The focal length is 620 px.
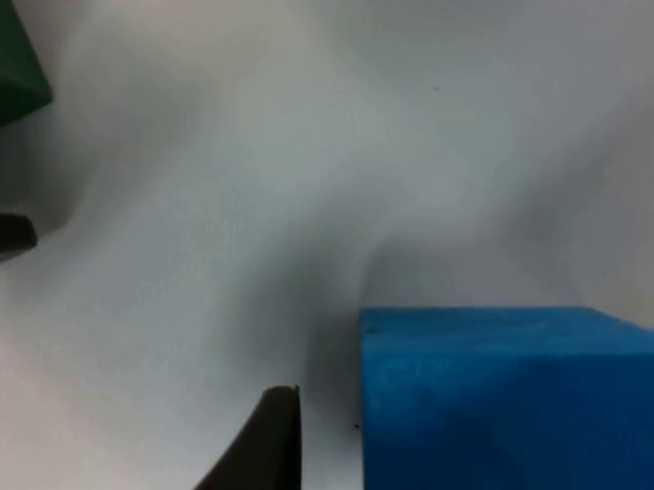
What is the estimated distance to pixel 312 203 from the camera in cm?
13.7

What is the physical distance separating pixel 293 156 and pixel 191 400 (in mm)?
59

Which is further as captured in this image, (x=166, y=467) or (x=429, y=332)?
(x=166, y=467)

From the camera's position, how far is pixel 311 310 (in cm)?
13.8

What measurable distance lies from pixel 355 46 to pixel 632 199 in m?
0.067

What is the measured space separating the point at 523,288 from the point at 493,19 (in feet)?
0.189

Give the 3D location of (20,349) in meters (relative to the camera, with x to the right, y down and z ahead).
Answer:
(-0.068, 0.020, 0.141)

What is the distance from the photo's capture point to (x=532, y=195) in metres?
0.134

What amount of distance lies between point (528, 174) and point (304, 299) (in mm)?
56

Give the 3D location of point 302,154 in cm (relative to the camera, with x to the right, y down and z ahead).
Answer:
(-0.5, -2.4, 13.6)

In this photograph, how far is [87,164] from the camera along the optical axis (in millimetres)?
139

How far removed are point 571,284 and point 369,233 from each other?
0.045 metres

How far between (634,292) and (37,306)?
13.1 centimetres

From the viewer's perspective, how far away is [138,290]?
140mm

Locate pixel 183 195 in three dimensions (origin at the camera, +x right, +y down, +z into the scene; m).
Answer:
(-0.031, -0.015, 0.138)

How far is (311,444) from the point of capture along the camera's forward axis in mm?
140

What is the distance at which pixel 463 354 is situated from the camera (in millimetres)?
89

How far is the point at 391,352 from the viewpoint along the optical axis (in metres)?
0.090

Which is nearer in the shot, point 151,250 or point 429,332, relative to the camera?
point 429,332

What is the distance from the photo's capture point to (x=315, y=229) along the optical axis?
137 mm
